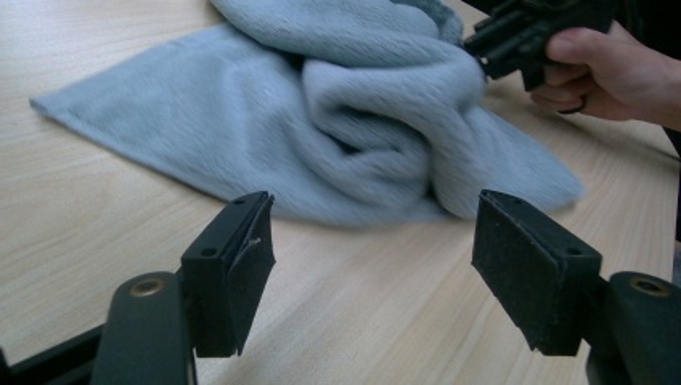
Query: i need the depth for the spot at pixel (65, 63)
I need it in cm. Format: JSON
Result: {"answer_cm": 21}
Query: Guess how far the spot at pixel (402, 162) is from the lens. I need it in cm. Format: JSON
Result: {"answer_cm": 19}
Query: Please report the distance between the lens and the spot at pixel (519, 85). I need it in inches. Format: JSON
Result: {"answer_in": 15}
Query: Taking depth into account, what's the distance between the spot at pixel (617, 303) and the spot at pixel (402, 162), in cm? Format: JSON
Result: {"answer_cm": 13}
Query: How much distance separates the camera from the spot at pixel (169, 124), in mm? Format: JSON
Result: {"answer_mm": 201}
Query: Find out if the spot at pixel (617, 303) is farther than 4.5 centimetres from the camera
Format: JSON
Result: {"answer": true}
